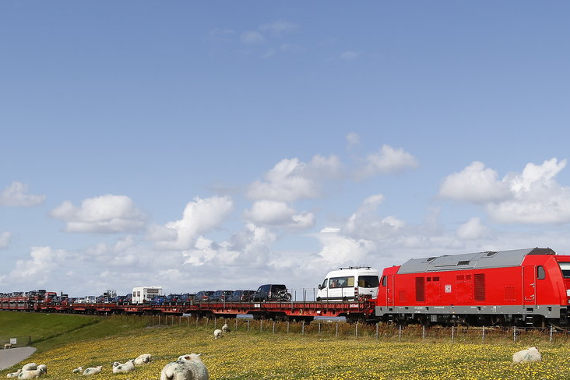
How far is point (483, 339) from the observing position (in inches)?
1597

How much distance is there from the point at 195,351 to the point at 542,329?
1103 inches

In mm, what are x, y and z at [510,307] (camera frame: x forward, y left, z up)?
(44200, -17238, -9083)

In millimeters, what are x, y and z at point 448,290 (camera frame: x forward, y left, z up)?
(50457, -14228, -8760)

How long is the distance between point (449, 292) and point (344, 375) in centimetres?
2661

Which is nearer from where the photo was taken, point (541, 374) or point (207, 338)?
point (541, 374)

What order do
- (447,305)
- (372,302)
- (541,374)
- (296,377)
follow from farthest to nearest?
1. (372,302)
2. (447,305)
3. (296,377)
4. (541,374)

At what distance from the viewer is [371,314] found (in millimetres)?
61967

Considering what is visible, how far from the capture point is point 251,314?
76.2 m

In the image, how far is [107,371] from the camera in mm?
41341

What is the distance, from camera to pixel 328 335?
56834 mm

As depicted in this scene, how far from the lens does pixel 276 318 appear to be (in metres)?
73.1

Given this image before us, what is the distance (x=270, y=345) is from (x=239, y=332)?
17.2m

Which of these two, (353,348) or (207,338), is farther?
(207,338)

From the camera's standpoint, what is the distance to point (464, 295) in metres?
48.7

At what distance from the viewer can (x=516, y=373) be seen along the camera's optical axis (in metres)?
23.4

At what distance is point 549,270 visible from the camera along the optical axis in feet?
136

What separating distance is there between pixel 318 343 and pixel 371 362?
18.1 metres

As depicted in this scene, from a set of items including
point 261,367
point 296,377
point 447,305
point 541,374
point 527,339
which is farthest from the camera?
point 447,305

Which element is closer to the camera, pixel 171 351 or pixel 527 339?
pixel 527 339

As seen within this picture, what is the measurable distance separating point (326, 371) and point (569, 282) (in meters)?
22.0

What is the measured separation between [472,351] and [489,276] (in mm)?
13476

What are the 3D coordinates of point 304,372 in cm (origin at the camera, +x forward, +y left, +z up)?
(2896, -96, -912)
